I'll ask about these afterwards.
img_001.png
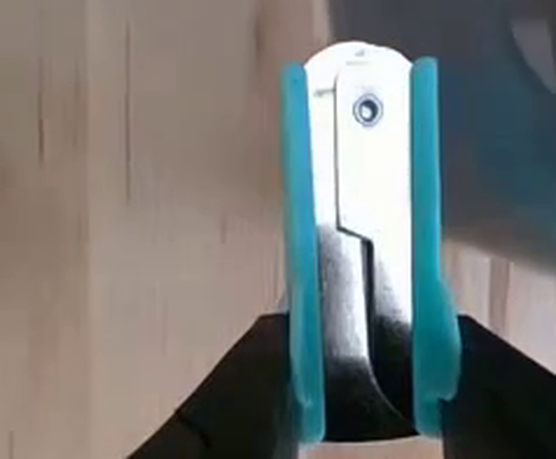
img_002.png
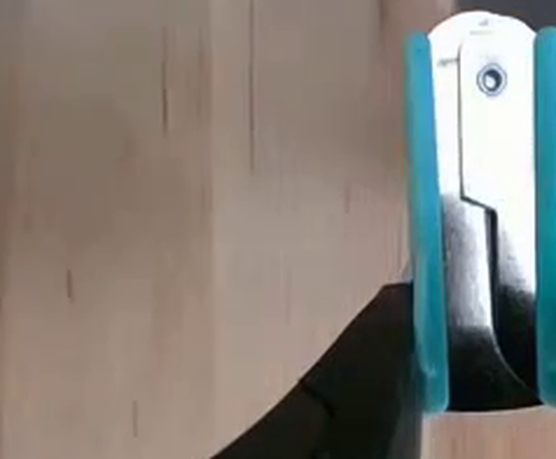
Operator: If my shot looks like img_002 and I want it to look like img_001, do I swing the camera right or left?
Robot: right
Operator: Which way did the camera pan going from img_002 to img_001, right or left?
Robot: right
